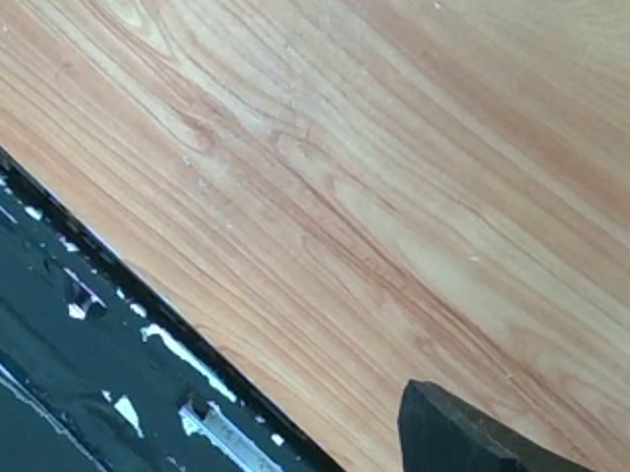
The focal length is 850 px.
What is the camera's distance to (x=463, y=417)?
124 mm

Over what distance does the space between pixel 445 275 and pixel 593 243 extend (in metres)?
0.04

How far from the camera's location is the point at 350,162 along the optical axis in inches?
11.23

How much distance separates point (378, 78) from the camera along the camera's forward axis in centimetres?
28.0

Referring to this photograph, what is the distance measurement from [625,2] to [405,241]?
0.09 meters

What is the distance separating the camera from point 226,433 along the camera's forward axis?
31.1 centimetres

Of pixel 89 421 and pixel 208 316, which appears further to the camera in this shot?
pixel 89 421

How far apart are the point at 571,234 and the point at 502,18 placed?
0.07m

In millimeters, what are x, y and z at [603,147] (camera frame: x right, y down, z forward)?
(83, -25, 263)

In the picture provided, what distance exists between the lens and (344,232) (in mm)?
288

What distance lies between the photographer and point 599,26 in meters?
0.26

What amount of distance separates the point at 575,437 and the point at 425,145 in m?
0.10

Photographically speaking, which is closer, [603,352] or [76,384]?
[603,352]

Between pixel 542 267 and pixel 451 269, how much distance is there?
0.089 feet

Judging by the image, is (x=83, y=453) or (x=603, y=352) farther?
(x=83, y=453)

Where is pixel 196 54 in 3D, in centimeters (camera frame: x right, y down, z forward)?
(-4.2, -6.3, 29.7)

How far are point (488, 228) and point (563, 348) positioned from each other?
0.04 meters

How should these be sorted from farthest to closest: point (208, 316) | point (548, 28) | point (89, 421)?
point (89, 421) → point (208, 316) → point (548, 28)

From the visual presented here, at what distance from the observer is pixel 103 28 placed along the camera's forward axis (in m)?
0.31

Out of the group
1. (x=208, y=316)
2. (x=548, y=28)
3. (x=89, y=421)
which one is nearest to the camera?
(x=548, y=28)

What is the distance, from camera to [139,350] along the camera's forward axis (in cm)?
31.8

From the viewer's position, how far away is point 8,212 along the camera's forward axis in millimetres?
328

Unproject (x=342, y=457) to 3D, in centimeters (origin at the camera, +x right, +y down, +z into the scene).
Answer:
(0.9, 7.7, 29.7)
